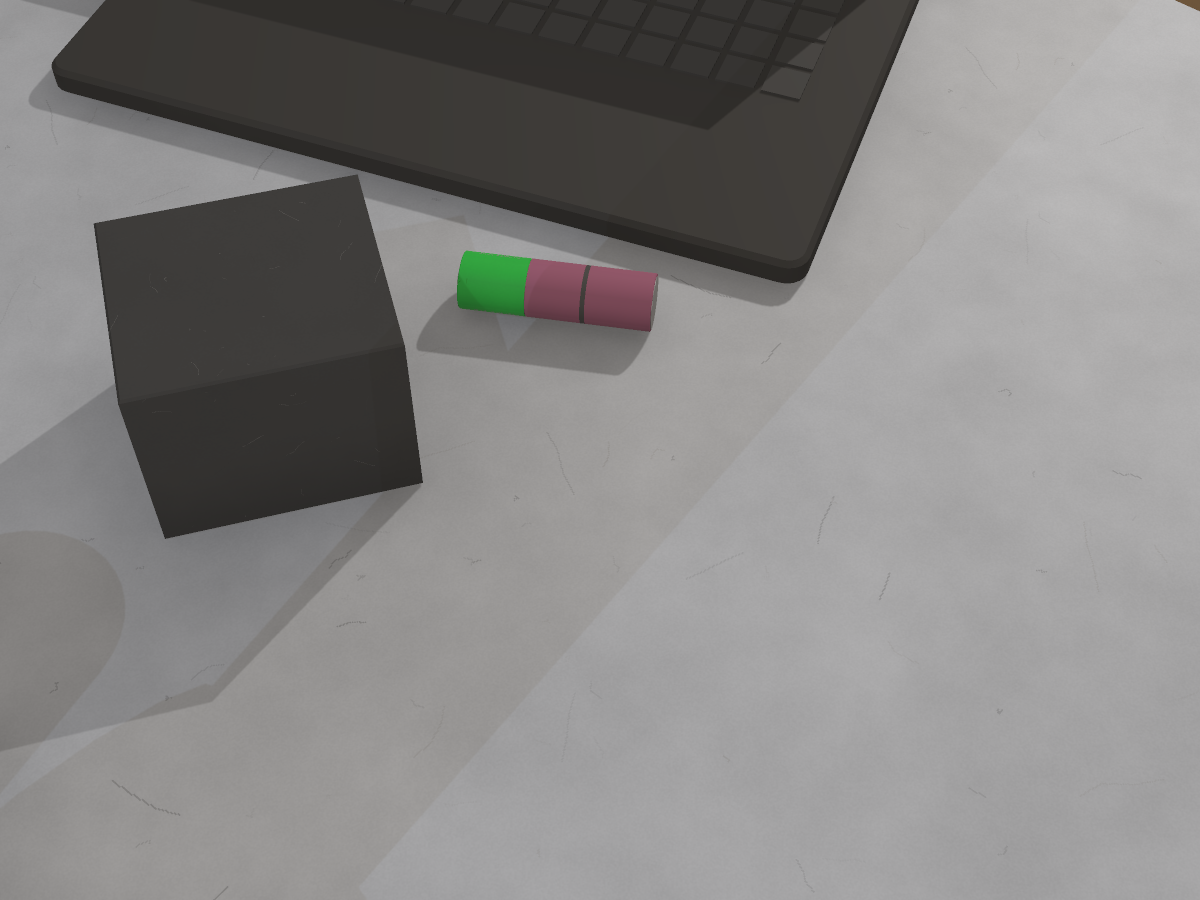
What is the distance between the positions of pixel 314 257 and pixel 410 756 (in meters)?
0.159

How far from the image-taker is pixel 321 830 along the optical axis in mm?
495

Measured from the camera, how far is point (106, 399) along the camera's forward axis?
1.948ft

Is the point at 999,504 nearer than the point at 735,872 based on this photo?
No

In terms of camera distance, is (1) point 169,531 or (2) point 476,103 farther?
(2) point 476,103

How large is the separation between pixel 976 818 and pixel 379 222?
1.025 feet

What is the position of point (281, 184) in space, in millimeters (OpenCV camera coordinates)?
(-123, -103, 660)

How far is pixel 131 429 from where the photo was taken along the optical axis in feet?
1.678

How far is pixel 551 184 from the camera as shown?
2.110 feet

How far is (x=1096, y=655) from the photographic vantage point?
532 mm

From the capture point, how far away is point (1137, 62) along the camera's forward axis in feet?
2.316

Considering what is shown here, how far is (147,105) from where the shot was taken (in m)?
0.678

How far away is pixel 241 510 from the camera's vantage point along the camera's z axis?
1.824 feet

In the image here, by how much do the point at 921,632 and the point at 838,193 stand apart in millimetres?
192

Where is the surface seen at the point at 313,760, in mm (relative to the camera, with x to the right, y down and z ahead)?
(-86, 93, 509)

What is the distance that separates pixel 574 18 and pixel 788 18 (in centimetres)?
8.8

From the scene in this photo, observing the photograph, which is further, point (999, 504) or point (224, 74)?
point (224, 74)

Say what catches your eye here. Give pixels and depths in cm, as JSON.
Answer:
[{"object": "battery", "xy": [557, 290], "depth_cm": 60.1}]
